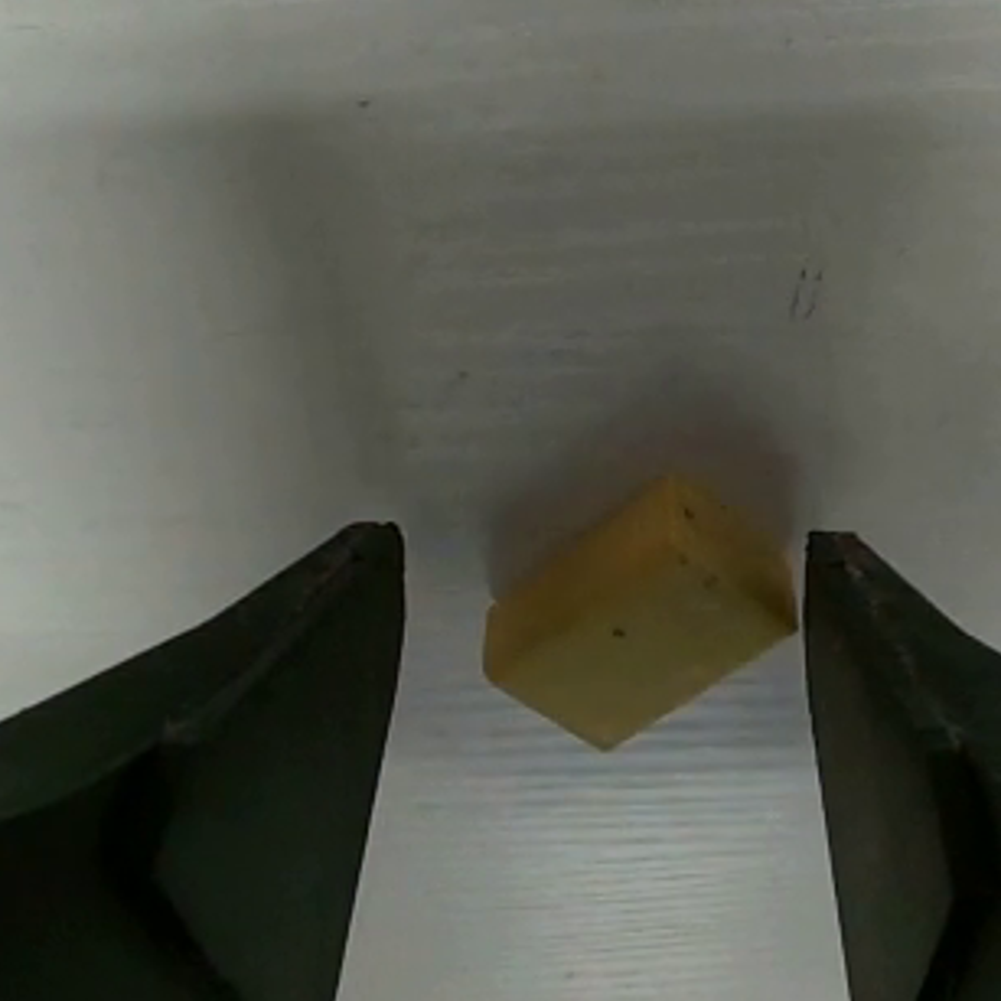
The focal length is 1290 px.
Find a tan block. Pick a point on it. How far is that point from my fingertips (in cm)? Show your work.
Where the fingertips would meet: pixel (597, 557), depth ≈ 14.9 cm
Tan block: pixel (663, 598), depth ≈ 14.7 cm
Ahead = object depth - fingertip depth = 14.7 - 14.9 = -0.2 cm
Right of the fingertips ≈ 0.8 cm
Down from the fingertips ≈ 0.4 cm
Straight-line distance = sqrt(ahead^2 + right^2 + down^2) = sqrt((-0.2)^2 + 0.8^2 + 0.4^2) = 0.9 cm
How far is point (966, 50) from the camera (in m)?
0.12
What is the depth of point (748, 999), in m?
0.23
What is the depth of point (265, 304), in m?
0.14
